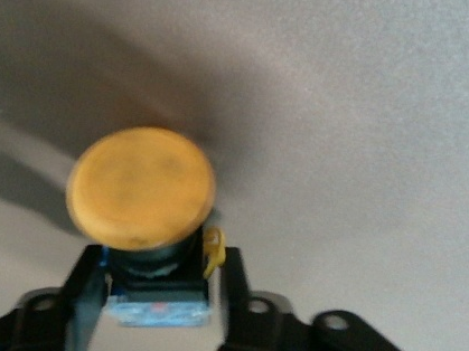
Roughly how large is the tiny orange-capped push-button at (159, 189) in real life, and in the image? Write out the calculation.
Physical size ≈ 3.9 cm
Edge pixels: (66, 189), (214, 189)
Apparent size = 214 − 66 = 148 px
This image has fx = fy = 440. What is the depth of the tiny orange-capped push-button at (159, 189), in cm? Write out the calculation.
Depth = focal length × physical size ÷ apparent size = 440 × 3.9 ÷ 148 = 11.6 cm
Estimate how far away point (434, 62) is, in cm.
11.4
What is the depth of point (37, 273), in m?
0.19
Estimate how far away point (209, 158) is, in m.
0.14
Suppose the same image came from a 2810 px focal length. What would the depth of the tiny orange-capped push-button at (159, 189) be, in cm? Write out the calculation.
Depth = focal length × physical size ÷ apparent size = 2810 × 3.9 ÷ 148 = 74.0 cm
